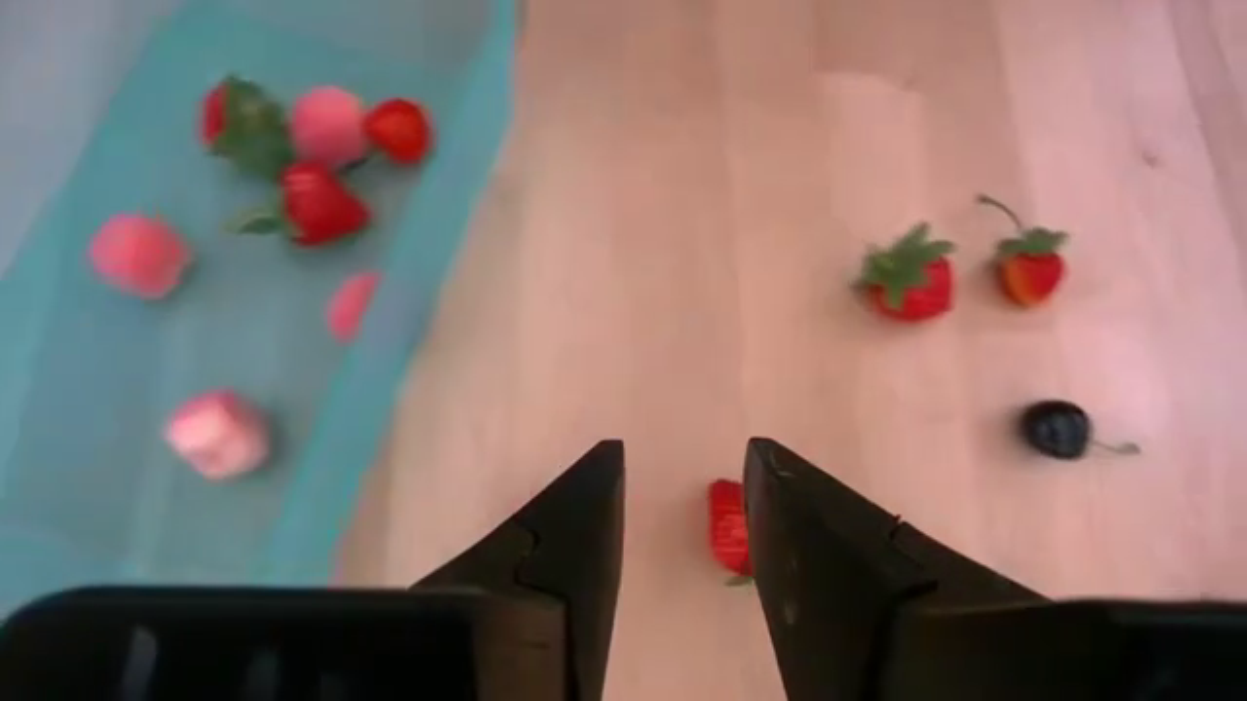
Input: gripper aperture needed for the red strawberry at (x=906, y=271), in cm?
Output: approx. 3.4 cm
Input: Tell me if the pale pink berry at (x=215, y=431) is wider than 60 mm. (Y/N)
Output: N
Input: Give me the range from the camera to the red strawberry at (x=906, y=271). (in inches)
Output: approx. 10.0 in
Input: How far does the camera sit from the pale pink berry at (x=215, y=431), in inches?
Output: approx. 8.7 in
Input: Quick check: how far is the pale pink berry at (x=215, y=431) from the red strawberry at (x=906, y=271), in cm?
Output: approx. 26.8 cm
